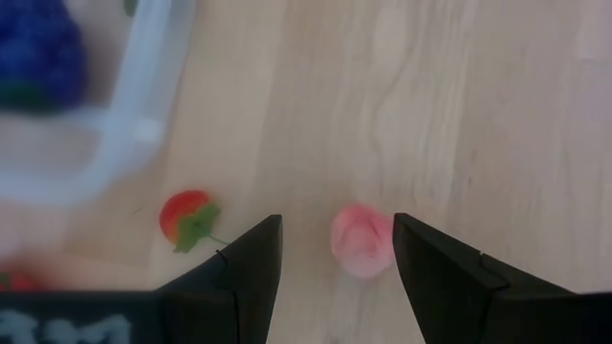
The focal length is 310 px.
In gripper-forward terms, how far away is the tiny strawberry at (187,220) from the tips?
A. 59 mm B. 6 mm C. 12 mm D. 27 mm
D
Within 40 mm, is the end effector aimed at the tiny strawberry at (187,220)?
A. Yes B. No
B
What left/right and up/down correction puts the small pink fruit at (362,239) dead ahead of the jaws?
right: 12 mm; down: 13 mm
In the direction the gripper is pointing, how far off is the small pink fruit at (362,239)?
13 mm
